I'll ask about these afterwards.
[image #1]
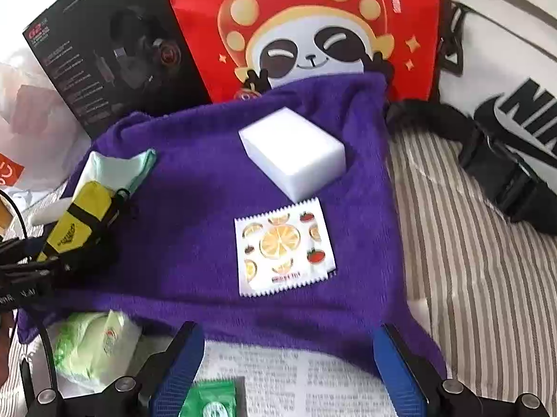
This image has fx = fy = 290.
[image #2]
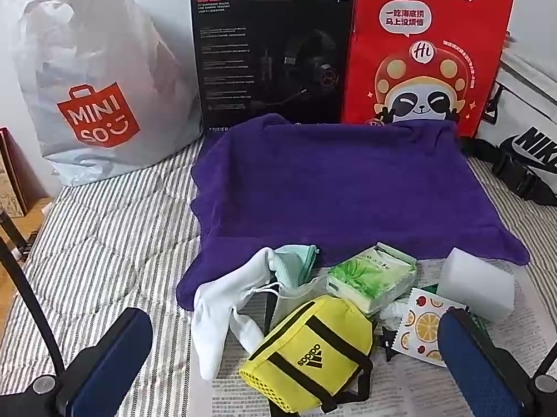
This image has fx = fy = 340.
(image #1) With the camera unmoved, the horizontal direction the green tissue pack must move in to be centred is right.
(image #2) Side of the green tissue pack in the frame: right.
